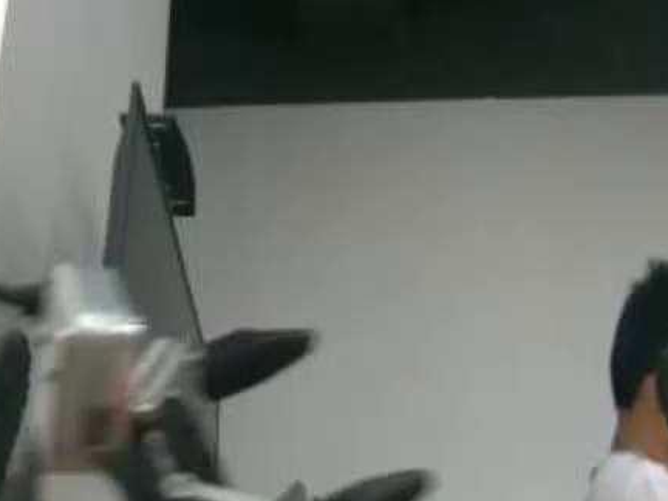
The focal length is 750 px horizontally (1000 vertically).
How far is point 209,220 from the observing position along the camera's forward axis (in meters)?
3.277

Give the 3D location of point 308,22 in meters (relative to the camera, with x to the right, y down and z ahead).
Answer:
(-0.114, -0.680, 3.116)

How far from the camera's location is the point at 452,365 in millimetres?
3100

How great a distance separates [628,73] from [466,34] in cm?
72.5

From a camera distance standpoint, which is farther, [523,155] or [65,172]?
[523,155]

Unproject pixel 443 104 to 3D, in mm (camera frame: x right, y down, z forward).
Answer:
(476, -483, 3500)

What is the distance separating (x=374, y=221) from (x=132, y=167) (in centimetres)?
236.6

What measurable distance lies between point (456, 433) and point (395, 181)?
87.8 cm

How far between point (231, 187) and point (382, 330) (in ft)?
2.682

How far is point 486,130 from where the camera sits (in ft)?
11.369

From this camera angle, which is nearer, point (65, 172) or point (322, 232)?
point (65, 172)

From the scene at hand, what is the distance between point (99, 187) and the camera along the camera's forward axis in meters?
1.547

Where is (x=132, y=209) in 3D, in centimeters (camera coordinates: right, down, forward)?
(-26.8, -4.0, 98.6)

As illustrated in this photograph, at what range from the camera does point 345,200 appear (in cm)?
333.1

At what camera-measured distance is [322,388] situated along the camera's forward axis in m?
3.049

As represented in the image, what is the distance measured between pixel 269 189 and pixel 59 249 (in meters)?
2.060

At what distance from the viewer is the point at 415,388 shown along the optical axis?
306.1cm

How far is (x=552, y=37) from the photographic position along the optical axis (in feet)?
11.281

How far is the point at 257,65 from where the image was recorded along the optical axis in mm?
3393

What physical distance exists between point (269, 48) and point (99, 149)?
188.2 cm

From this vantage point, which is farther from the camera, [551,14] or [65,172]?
[551,14]
